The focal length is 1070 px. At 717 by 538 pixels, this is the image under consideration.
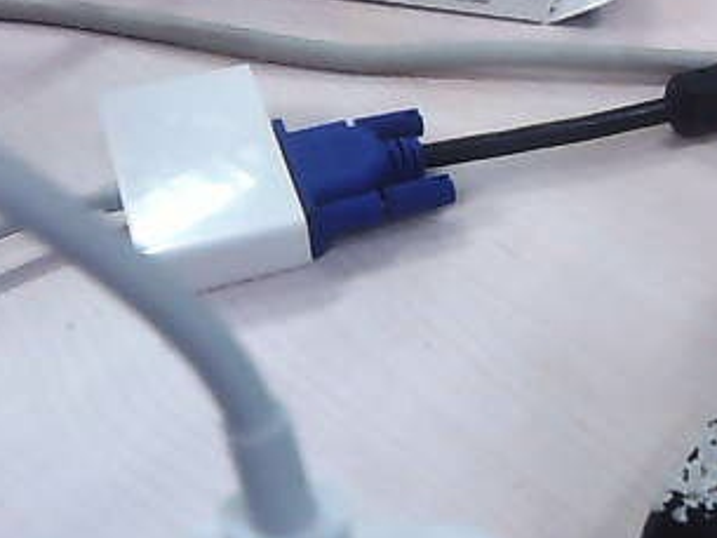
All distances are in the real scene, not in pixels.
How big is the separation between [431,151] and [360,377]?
6.3 centimetres

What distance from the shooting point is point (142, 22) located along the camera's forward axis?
0.308 meters

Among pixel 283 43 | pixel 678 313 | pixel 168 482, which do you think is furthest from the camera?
pixel 283 43

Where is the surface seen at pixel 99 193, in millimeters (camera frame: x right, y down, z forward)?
(-62, -18, 264)

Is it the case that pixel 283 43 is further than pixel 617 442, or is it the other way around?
pixel 283 43

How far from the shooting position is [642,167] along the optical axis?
273mm

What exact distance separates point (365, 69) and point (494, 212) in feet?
0.202

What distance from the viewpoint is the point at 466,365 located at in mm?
236

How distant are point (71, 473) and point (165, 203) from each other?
0.217 feet

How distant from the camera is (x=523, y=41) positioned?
296mm

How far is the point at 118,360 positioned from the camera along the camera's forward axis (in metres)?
0.240

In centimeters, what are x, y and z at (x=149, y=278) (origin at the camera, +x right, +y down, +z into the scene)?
(-1.5, 0.1, 7.7)

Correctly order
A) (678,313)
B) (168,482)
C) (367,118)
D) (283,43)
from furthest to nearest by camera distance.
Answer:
(283,43) → (367,118) → (678,313) → (168,482)

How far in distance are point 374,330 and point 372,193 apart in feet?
0.109

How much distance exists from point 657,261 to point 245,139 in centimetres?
10.3

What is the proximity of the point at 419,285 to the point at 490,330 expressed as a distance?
0.82 inches

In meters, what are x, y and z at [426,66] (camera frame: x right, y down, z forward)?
(0.019, -0.055, 0.298)

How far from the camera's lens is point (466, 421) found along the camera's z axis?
226mm

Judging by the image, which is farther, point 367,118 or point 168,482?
point 367,118

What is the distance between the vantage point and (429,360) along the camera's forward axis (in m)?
0.237

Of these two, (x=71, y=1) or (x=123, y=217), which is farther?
(x=71, y=1)

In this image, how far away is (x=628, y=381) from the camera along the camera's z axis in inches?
9.11

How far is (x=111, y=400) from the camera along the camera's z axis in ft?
0.766
